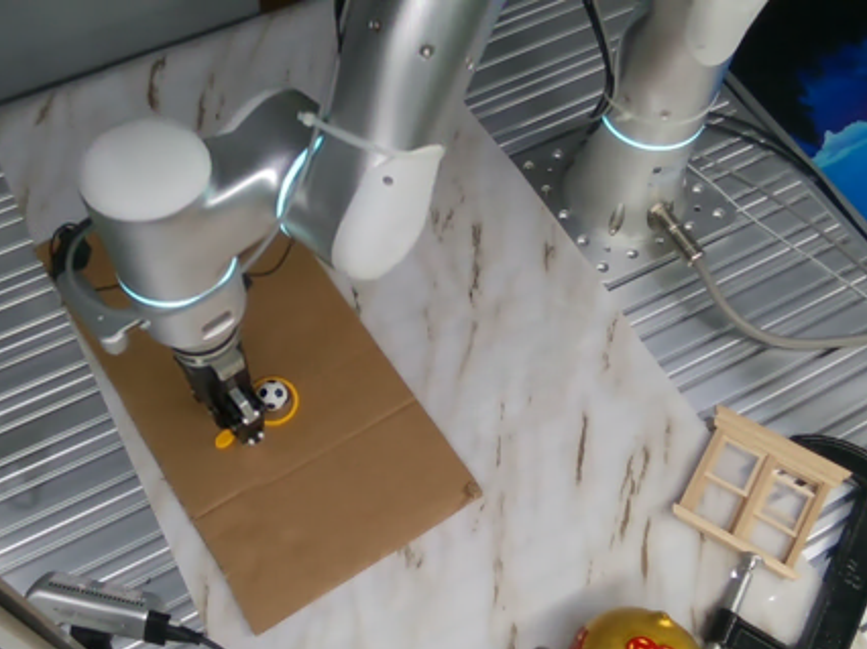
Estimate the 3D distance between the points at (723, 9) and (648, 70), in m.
0.12
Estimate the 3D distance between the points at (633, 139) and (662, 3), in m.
0.18
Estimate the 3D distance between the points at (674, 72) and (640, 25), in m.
0.06
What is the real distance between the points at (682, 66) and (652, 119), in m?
0.08
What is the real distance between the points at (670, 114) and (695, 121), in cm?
4.0
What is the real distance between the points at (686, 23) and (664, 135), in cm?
16.1
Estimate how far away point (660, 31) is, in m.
0.95
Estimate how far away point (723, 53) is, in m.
0.96
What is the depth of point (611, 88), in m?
1.06
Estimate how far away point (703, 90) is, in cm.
100.4
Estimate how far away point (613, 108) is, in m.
1.07
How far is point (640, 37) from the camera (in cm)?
98.1
